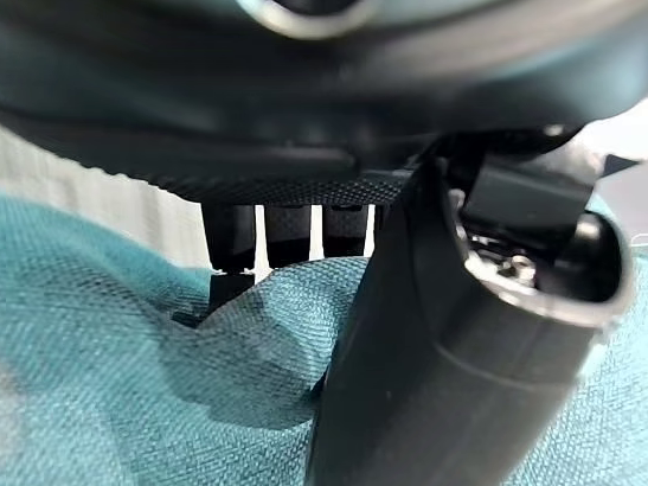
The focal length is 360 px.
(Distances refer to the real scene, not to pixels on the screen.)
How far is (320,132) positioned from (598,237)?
53mm

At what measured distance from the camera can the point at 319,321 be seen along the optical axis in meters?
0.092

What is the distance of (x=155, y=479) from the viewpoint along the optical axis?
3.50 inches

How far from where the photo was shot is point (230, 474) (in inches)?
3.51

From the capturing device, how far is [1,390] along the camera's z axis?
0.088 meters

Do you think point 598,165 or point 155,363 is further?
point 155,363

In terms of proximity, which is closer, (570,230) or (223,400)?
(570,230)

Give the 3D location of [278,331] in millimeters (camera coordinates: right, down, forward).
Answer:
(-11, 22, 91)

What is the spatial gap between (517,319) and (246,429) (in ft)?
0.228

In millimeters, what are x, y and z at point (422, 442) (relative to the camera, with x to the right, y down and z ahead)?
(20, 40, 72)

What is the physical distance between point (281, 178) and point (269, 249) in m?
0.067

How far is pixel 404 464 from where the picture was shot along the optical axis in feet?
0.249

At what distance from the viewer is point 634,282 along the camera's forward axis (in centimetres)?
6.1

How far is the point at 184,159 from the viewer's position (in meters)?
0.068

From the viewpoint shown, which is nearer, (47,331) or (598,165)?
(598,165)

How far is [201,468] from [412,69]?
0.099 meters

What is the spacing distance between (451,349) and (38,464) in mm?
104

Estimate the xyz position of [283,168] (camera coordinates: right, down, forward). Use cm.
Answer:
(-0.8, -1.4, 6.9)

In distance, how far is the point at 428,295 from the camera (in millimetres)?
62

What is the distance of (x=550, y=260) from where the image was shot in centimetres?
6.9
